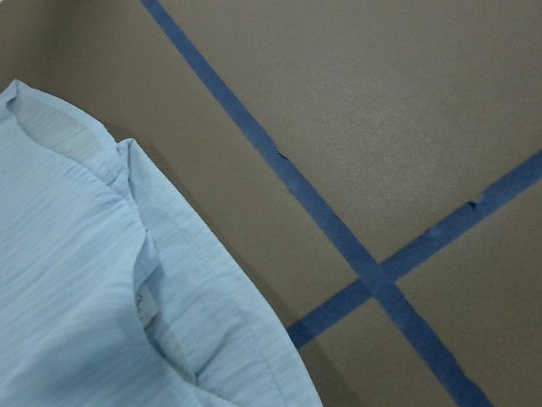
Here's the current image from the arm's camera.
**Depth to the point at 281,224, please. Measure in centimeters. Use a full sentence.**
The z-distance from the camera to the point at 281,224 is 21.8 cm.

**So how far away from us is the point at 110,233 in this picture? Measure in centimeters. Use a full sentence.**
Looking through the camera, the point at 110,233 is about 24.8 cm away.

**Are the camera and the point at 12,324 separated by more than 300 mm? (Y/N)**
N

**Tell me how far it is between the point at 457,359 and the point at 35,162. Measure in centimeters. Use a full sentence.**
Between the point at 457,359 and the point at 35,162, the distance is 27.0 cm.

